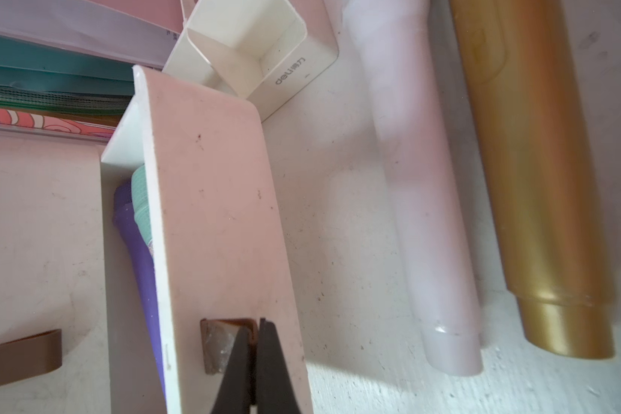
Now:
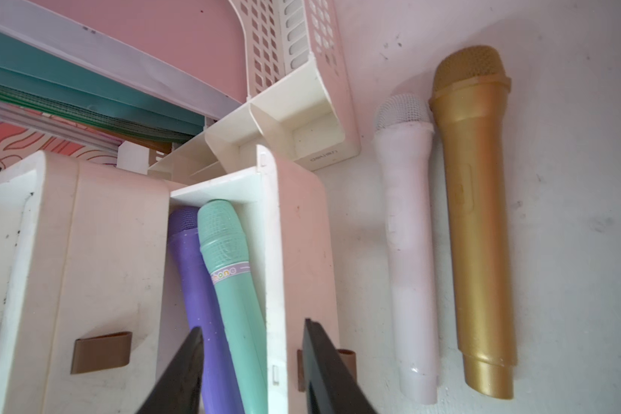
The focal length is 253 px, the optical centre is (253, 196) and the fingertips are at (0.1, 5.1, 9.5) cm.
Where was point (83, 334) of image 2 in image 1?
out of view
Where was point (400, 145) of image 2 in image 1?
[376, 5]
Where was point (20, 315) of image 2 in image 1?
out of view
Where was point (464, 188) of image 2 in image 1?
[487, 32]
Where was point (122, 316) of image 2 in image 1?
[47, 311]
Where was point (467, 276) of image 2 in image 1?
[508, 175]
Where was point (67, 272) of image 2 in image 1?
out of view
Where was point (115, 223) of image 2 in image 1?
[20, 201]
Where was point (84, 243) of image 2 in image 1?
out of view
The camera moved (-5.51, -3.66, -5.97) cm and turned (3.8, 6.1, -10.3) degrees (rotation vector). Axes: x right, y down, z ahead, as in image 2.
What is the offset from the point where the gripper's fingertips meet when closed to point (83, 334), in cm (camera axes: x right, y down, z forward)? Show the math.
Same point in image 1: out of view, so can't triangulate
Depth by eye ≈ 18.4 cm
Right of the camera ≈ -12.4 cm
Down from the camera ≈ 9.4 cm
Offset = (right, down, depth) − fingertips = (-12.4, 9.4, 18.4) − (0.1, 5.1, 9.5) = (-12.5, 4.3, 8.9) cm
Between the fingers? no
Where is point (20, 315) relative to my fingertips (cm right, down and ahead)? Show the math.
Same point in image 1: out of view, so can't triangulate
Depth by eye ≈ 16.0 cm
Right of the camera ≈ -14.8 cm
Down from the camera ≈ 7.1 cm
Offset = (right, down, depth) − fingertips = (-14.8, 7.1, 16.0) − (0.1, 5.1, 9.5) = (-14.9, 2.0, 6.5) cm
Between the fingers? no
